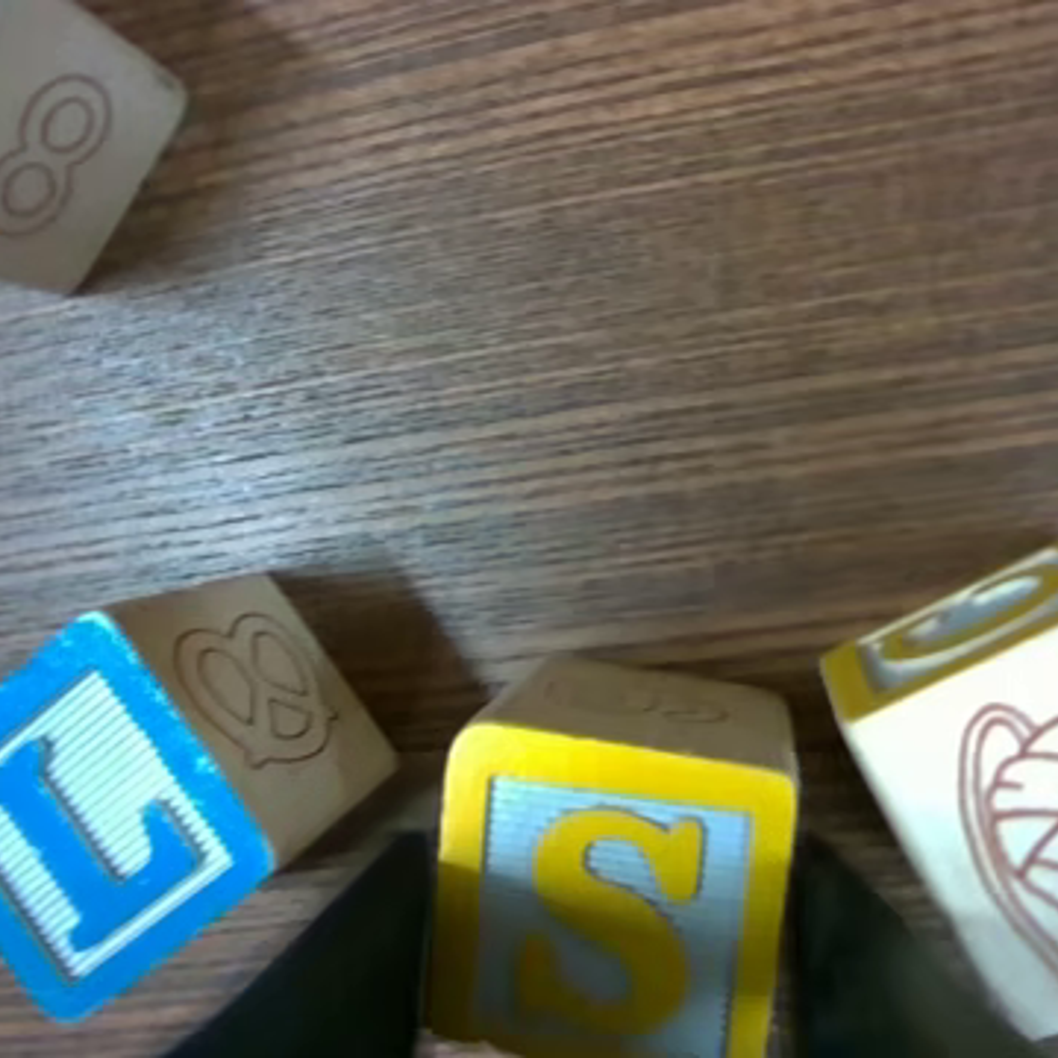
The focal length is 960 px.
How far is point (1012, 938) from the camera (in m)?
0.075
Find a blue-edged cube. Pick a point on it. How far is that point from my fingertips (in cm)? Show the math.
Where the fingertips would meet: pixel (609, 876), depth ≈ 9.5 cm
Blue-edged cube: pixel (171, 750), depth ≈ 8.5 cm
Ahead = object depth - fingertip depth = 8.5 - 9.5 = -1.0 cm
Right of the fingertips ≈ -3.9 cm
Down from the fingertips ≈ -1.5 cm
Distance = √(ahead² + right² + down²) = √((-1.0)² + (-3.9)² + (-1.5)²) = 4.3 cm
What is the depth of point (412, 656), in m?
0.114
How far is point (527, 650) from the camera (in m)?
0.112
